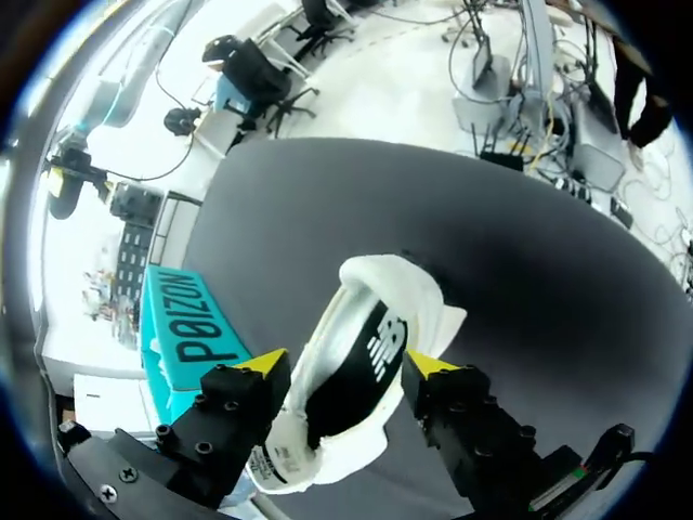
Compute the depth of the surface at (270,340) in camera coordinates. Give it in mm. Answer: Approximately 323 mm
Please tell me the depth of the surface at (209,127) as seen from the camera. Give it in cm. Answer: Approximately 200.3 cm
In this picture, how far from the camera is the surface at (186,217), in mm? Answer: Approximately 2335 mm
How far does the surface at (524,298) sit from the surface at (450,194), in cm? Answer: Approximately 12.6 cm
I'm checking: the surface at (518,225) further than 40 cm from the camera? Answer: No
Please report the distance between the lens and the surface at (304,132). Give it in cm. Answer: Approximately 169.3 cm
